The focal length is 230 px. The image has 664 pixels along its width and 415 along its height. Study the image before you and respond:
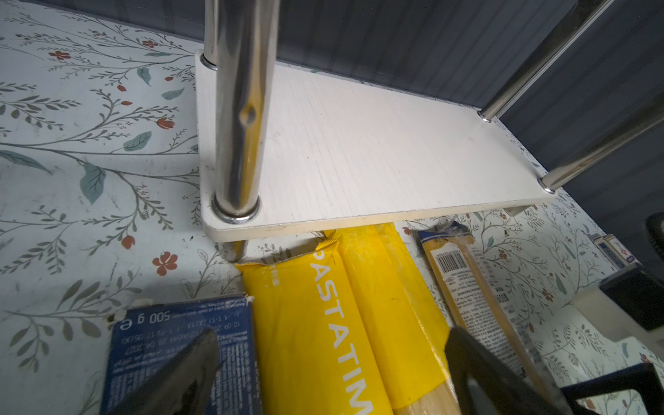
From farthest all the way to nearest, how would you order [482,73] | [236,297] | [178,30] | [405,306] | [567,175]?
[482,73] > [178,30] > [567,175] > [405,306] > [236,297]

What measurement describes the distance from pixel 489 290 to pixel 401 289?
0.11 meters

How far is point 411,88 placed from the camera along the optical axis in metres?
0.60

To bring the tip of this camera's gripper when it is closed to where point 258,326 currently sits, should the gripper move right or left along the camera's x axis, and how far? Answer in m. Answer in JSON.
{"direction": "left", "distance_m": 0.051}

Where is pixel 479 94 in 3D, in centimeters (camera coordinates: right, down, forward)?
(43.9, -31.2, 69.1)

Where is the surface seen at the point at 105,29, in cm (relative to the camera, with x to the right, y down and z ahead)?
(-28.2, -20.7, 28.8)

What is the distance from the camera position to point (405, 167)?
0.819 ft

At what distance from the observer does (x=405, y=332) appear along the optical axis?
0.623 feet

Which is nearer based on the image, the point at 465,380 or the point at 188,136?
the point at 465,380

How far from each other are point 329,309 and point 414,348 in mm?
76

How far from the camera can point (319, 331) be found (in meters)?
0.16

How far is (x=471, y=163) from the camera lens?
0.31 metres

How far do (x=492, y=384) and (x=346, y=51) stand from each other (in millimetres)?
536

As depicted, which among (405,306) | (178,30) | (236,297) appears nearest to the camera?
(236,297)

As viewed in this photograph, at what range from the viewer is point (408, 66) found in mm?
547

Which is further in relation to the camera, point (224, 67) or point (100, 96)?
point (100, 96)

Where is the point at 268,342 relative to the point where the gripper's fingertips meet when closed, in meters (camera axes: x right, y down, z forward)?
(-0.042, 0.034, 0.060)

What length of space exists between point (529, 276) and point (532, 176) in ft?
0.48

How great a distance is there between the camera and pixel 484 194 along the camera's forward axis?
0.924ft

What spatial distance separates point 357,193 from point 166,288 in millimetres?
161

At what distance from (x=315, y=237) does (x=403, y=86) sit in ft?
1.67

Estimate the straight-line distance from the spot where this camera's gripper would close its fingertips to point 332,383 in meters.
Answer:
0.08

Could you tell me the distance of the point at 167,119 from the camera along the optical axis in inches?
9.86

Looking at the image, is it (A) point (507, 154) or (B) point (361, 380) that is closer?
(B) point (361, 380)

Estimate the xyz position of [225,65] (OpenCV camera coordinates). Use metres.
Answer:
(-0.038, -0.047, 0.083)

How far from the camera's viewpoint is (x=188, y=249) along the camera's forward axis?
189 millimetres

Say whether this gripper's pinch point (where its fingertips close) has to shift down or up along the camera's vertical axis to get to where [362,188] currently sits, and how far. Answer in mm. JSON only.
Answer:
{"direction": "up", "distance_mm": 66}
